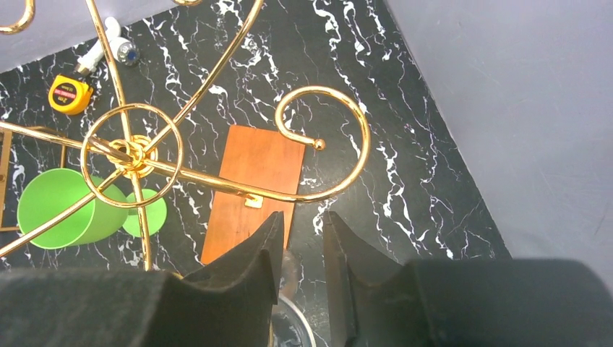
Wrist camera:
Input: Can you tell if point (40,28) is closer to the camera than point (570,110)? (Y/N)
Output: N
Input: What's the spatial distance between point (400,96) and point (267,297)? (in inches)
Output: roughly 18.5 in
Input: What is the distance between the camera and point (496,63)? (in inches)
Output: Estimated at 12.8 in.
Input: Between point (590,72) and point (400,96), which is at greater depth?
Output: It would be point (400,96).
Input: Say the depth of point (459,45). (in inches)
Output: 14.9 in.
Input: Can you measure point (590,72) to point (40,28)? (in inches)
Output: The distance is about 27.9 in.
